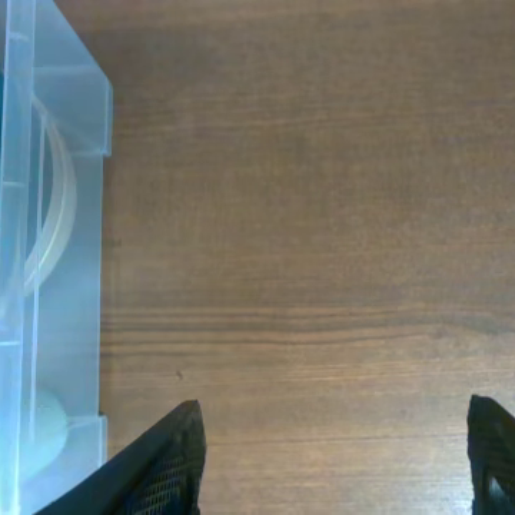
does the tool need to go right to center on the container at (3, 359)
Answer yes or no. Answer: No
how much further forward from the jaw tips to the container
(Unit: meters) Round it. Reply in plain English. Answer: 0.11 m or so.
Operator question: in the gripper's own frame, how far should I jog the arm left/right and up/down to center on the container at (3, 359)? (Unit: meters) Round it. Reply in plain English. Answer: You'd move 0.16 m to the left and 0.07 m down.
